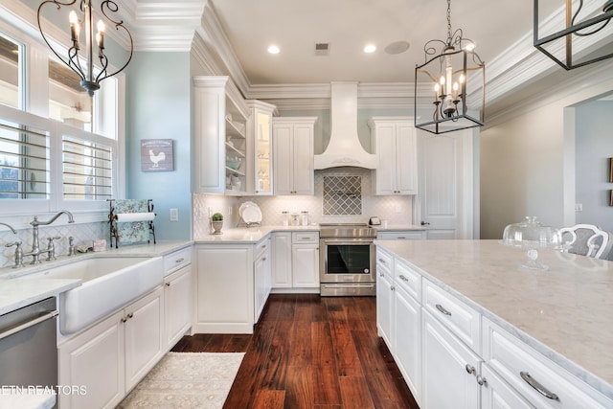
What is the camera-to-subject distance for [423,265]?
1.47m

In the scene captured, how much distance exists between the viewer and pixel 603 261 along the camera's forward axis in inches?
59.5

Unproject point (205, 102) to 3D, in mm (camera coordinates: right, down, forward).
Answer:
(-1033, -1048, 2645)

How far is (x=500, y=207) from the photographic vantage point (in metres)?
5.25

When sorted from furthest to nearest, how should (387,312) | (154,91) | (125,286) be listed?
(154,91), (387,312), (125,286)

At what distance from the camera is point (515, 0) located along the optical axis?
2.39 m

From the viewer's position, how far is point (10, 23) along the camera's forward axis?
5.09 ft

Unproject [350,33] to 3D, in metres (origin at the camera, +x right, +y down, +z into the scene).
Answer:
(0.47, -1.86, 2.81)

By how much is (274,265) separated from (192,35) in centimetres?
278

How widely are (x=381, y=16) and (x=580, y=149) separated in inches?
158

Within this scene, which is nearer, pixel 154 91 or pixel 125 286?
pixel 125 286

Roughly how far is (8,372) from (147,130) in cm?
213

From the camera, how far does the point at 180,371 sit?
1.98m

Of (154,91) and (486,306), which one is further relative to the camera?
(154,91)

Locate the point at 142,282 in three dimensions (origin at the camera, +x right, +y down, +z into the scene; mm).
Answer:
(-1017, 481, 1602)

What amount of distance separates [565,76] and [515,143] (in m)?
1.49

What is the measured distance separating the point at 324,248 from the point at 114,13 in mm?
3259

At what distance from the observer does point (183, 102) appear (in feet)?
8.23

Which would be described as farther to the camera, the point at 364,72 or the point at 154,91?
the point at 364,72

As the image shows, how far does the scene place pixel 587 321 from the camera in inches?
30.3

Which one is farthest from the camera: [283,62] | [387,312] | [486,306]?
[283,62]

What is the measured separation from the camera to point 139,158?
8.20ft

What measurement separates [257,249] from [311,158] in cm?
177
